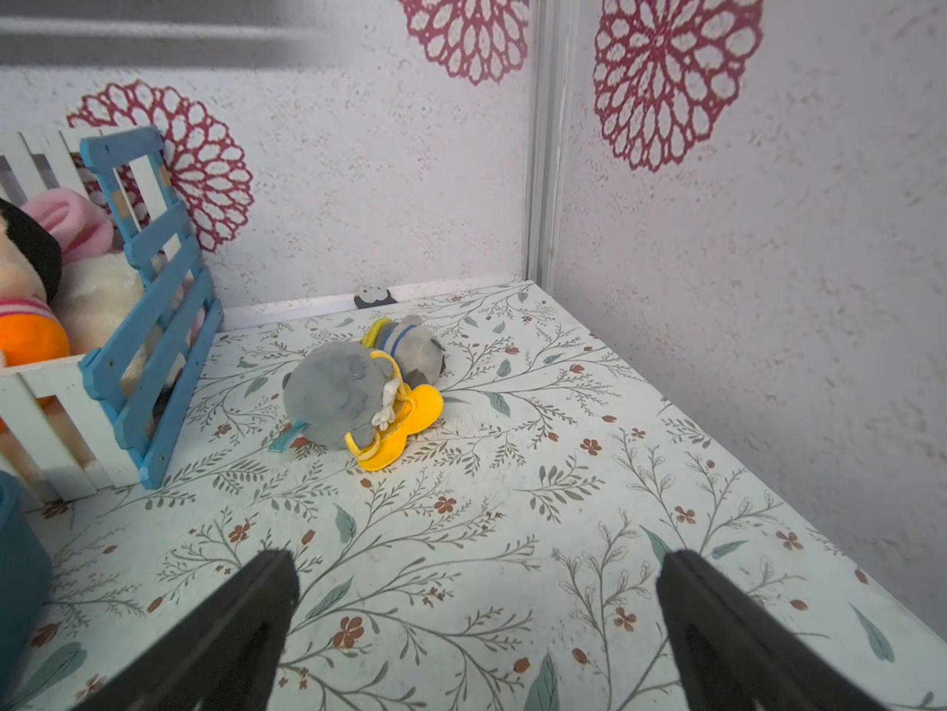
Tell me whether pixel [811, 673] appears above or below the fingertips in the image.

Below.

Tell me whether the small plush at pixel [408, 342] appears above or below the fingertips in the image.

Above.

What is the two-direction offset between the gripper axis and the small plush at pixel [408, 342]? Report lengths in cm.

Left 6.4 cm and down 7.0 cm.

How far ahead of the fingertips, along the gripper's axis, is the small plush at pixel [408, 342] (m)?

0.267 m.

